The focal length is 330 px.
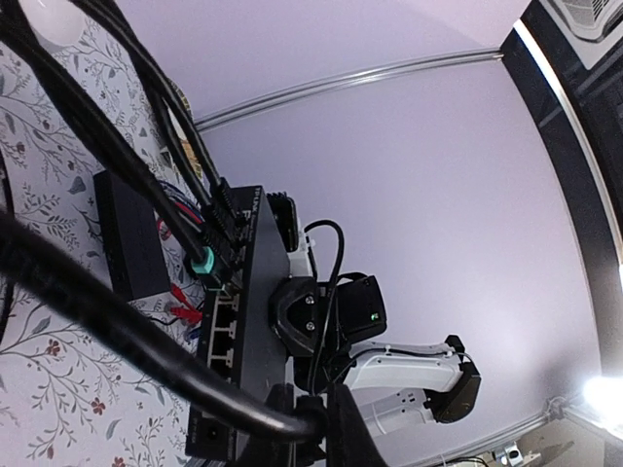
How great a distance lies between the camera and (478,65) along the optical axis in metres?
0.84

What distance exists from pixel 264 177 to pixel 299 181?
92 mm

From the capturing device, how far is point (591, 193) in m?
1.59

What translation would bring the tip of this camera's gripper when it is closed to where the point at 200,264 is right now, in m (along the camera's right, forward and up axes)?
(-0.048, 0.045, 0.036)

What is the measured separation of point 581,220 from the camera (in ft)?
5.83

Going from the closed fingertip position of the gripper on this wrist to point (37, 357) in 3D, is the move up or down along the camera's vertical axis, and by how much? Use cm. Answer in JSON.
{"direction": "down", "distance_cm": 5.4}

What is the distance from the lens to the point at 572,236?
0.73m

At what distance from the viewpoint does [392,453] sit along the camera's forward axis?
0.69 m

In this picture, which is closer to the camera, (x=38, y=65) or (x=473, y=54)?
(x=38, y=65)

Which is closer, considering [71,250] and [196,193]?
[196,193]

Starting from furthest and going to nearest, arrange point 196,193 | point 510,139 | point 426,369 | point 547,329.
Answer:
point 510,139, point 547,329, point 426,369, point 196,193

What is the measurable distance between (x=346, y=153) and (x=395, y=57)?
1.022 ft

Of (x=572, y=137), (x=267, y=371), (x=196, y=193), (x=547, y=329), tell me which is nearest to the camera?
(x=196, y=193)

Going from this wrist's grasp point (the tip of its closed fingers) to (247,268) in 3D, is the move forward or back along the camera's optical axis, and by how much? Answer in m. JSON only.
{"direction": "forward", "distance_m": 0.081}

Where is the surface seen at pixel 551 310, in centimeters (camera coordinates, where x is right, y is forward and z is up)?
(65.2, 70.9, -22.0)

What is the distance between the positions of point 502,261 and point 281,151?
642mm

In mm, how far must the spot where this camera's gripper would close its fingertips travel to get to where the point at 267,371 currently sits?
99

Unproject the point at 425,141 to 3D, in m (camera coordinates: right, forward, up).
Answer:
(0.310, 0.820, 0.231)

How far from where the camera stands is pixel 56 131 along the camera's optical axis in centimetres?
28.3

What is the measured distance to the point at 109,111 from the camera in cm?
40.5

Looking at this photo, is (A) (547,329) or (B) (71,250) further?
(A) (547,329)

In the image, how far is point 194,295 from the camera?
54.8cm

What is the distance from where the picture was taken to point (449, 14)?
0.64 metres

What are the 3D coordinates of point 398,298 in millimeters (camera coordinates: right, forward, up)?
(215, 761, -165)

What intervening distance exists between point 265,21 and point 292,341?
24.39 inches

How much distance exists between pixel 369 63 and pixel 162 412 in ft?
2.93

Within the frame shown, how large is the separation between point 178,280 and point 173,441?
0.837 feet
